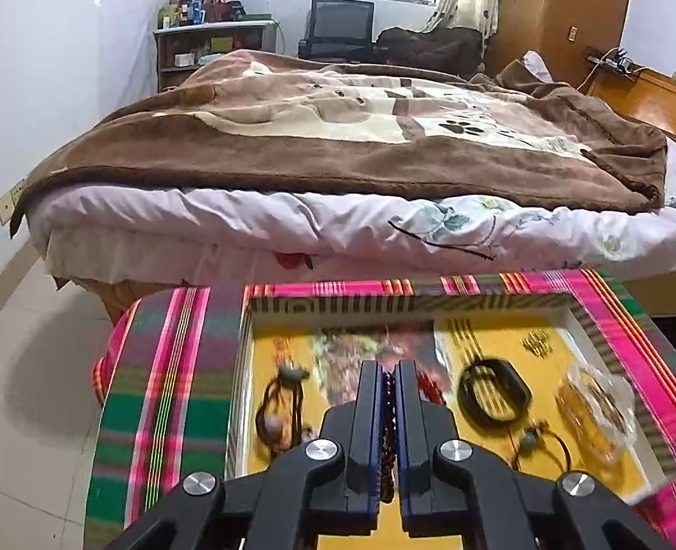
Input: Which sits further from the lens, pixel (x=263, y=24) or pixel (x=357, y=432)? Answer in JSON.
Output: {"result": "pixel (x=263, y=24)"}
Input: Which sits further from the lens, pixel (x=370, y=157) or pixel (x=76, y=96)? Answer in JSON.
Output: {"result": "pixel (x=76, y=96)"}
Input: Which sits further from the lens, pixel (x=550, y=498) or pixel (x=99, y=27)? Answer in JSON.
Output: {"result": "pixel (x=99, y=27)"}
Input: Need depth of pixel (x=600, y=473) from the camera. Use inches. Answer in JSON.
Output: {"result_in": 9.1}
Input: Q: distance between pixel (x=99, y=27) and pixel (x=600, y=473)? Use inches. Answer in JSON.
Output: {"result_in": 87.7}
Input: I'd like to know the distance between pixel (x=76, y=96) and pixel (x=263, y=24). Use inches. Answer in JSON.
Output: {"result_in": 49.6}
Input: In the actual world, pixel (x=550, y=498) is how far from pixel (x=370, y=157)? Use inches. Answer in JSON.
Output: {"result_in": 31.6}
